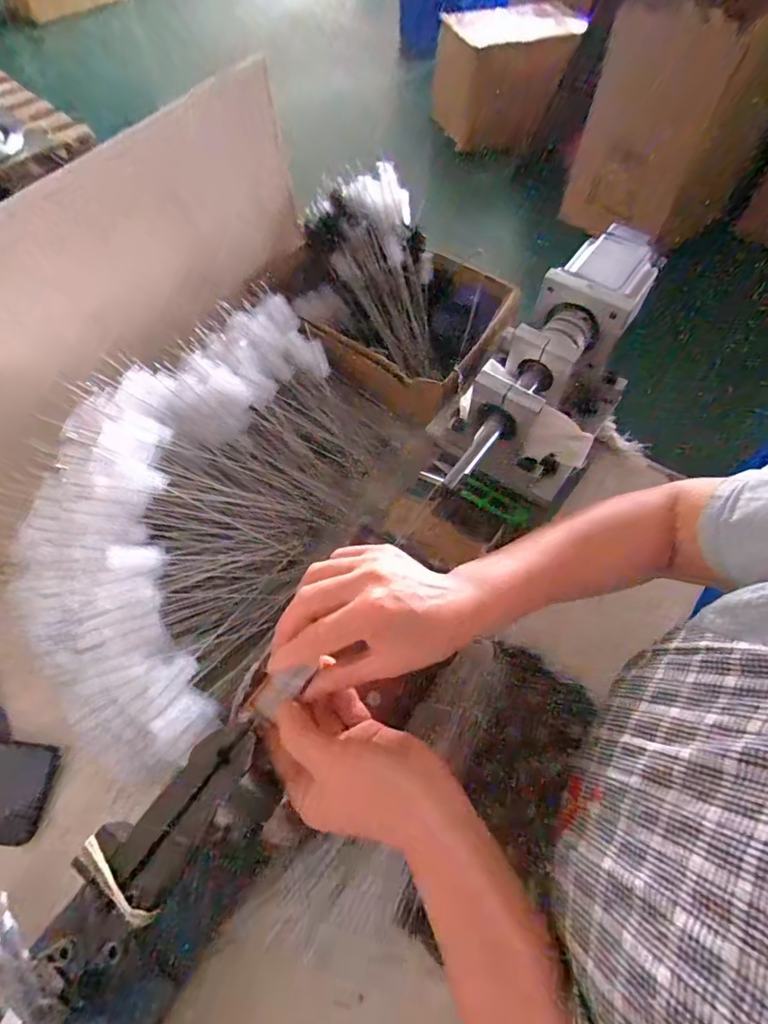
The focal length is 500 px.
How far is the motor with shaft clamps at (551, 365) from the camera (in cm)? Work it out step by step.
Endpoints: (629, 228), (495, 481)
Actual span ~ 28.0 cm
Span in the image = sqrt((629 - 495)**2 + (481 - 228)**2) = 286 px
Distance from the camera = focal length * actual span / span in the image = 500 * 28.0 / 286 = 49.0 cm
